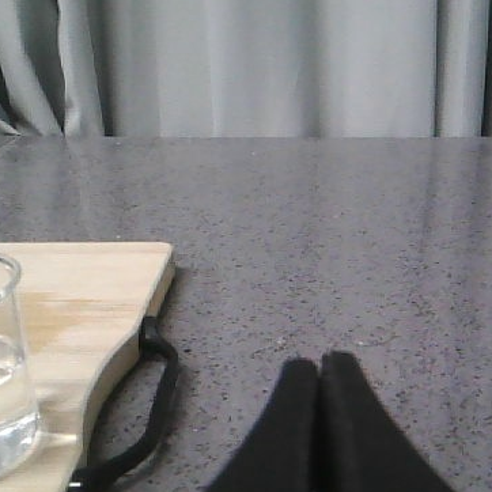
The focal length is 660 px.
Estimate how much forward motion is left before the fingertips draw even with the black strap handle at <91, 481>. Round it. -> roughly 7cm
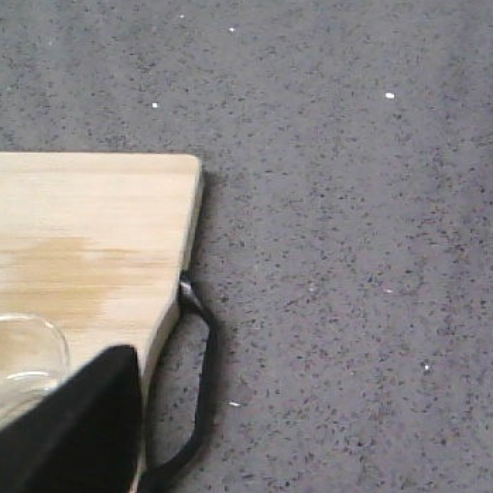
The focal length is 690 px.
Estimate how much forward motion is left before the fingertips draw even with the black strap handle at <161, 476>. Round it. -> roughly 11cm
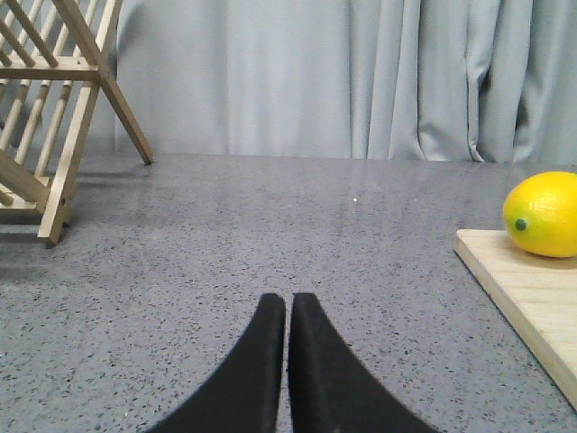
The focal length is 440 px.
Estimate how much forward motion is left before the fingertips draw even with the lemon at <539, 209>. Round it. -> roughly 19cm
